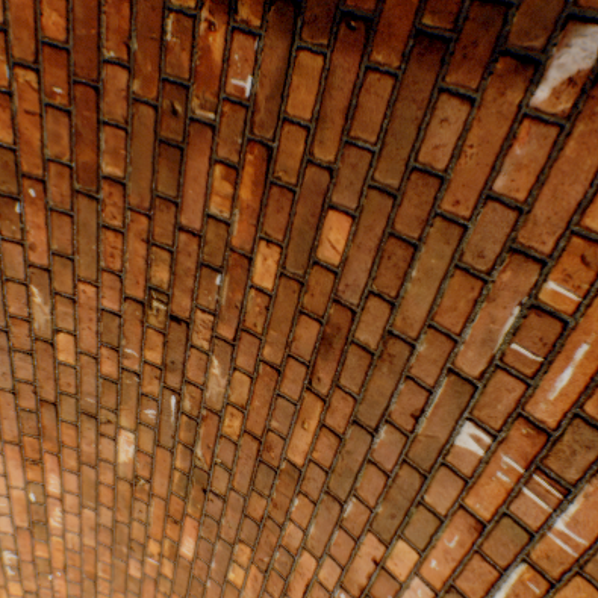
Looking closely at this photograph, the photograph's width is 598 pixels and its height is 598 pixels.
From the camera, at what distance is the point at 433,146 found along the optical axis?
1.12 m

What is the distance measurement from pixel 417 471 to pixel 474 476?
0.17 m

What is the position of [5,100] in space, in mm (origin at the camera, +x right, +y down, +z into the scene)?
(-879, -578, 1550)

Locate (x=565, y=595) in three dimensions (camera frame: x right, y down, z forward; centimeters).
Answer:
(61, 67, 101)

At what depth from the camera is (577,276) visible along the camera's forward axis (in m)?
0.95

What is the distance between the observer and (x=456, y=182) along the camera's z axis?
1100 millimetres

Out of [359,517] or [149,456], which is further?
[149,456]

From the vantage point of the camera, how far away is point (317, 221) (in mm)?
1338

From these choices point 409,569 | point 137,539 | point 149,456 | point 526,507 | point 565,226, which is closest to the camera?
point 565,226

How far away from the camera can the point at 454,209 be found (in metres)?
1.11

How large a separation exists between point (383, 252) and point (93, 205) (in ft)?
3.21

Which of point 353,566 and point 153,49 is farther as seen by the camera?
point 353,566

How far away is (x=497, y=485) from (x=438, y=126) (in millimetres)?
828

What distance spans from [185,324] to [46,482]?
1300 mm

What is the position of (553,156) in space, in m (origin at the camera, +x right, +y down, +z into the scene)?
(0.48, -0.26, 0.97)

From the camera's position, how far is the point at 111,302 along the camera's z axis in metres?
1.76

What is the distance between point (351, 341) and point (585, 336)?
0.58 m

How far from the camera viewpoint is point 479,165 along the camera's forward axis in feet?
3.49

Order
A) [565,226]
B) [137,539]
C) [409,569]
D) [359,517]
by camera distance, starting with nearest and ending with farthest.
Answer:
[565,226], [409,569], [359,517], [137,539]

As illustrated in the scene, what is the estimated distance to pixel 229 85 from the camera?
1.36m

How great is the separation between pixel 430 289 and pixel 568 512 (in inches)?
22.8

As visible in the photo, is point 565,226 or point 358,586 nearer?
point 565,226

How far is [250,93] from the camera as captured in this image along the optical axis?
1.34 metres
